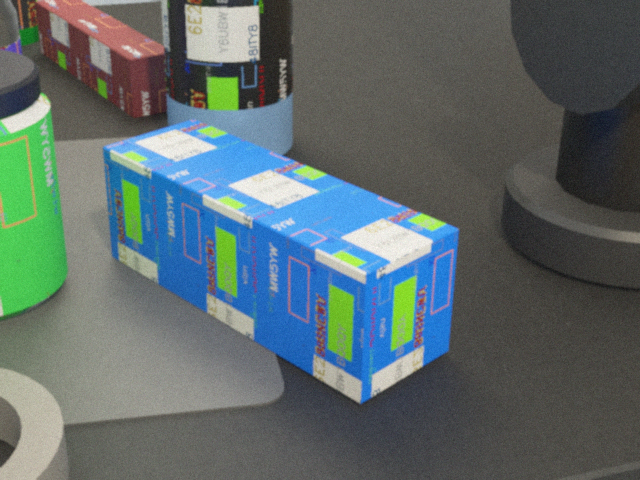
camera depth of the spot at pixel (580, 88) - 54.0 centimeters.
camera range to the box seen at (104, 55) - 80.3 centimeters.
the spot at pixel (254, 297) depth value - 49.8 centimeters.
measured depth of the spot at pixel (187, 204) - 51.4 centimeters.
the spot at pixel (297, 218) depth value - 48.0 centimeters.
the spot at pixel (144, 265) camera depth - 56.2 centimeters.
camera depth of the spot at pixel (96, 208) - 64.2 centimeters.
